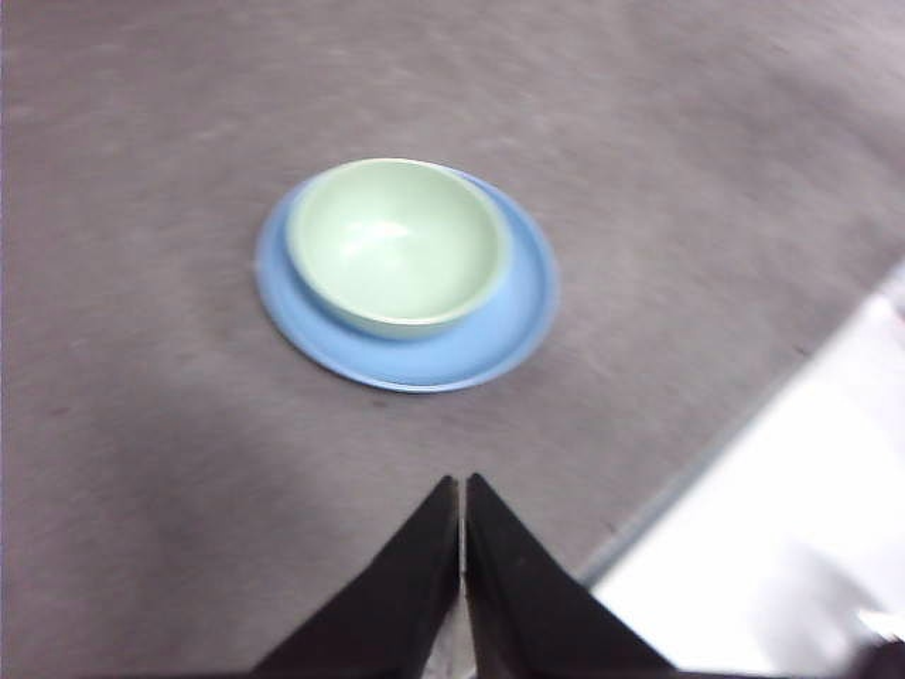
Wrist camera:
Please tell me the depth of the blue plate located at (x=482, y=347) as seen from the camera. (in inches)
17.1 inches or so.
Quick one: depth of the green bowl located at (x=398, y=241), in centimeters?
Depth: 47.5 centimeters.
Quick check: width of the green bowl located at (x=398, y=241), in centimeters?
It measures about 14.0 centimeters.
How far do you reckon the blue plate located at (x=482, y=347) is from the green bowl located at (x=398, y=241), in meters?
About 0.108 meters apart.
